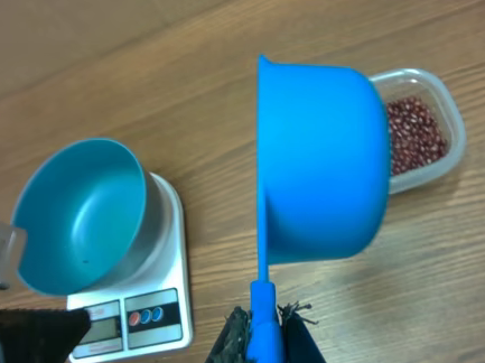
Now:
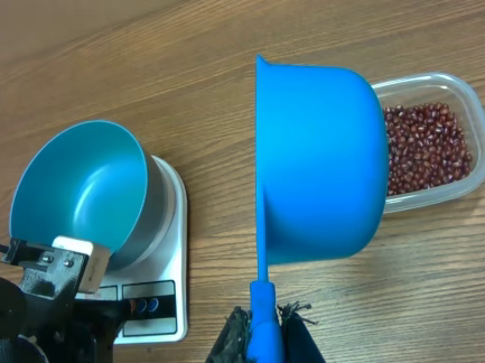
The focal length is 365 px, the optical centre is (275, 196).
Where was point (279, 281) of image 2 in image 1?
[279, 278]
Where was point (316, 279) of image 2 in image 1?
[314, 272]
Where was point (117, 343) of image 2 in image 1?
[124, 356]
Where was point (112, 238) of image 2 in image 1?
[111, 252]
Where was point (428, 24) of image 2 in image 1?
[394, 30]
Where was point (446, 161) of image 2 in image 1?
[424, 148]
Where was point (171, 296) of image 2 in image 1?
[175, 303]
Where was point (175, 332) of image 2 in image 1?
[181, 338]
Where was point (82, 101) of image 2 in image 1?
[72, 128]
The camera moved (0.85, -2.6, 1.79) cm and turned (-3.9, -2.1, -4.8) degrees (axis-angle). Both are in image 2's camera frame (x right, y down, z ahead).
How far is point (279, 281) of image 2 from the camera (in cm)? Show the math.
Match in image 1: (279, 278)
Lens distortion: small
With the camera's turn undone = (279, 278) rotated by (3.9, 2.1, 4.8) degrees = (286, 253)
Parallax in y = 253 - 281 = -28 px
Pixels from centre = 253 - 196 = 57 px
Depth = (focal length × move down - pixels from centre × move ahead) / parallax = (365 × (-2.6) - 57 × 1.79) / (-28) = (-949 - 102.03) / (-28) = -1051.03 / (-28) = 37.5 cm
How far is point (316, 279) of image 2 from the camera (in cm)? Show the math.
Match in image 1: (314, 272)
Lens distortion: small
With the camera's turn undone = (314, 272) rotated by (3.9, 2.1, 4.8) degrees = (322, 250)
Parallax in y = 250 - 279 = -29 px
Pixels from centre = 250 - 196 = 54 px
Depth = (focal length × move down - pixels from centre × move ahead) / parallax = (365 × (-2.6) - 54 × 1.79) / (-29) = (-949 - 96.66) / (-29) = -1045.66 / (-29) = 36.1 cm
